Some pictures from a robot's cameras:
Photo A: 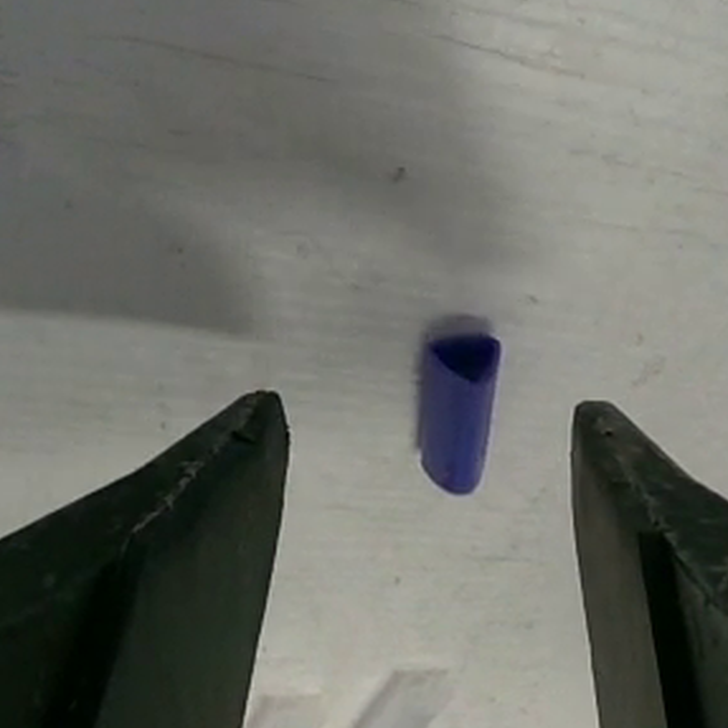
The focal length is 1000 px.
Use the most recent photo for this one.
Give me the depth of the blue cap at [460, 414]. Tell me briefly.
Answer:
17.1 centimetres.
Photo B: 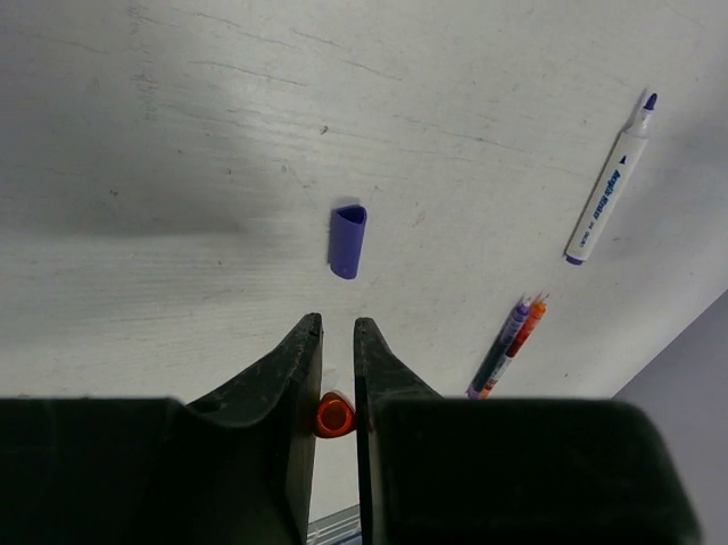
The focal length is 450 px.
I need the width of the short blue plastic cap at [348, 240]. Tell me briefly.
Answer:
I'd say 1.4 centimetres.
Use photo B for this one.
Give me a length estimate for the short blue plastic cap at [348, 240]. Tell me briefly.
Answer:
around 3.2 centimetres
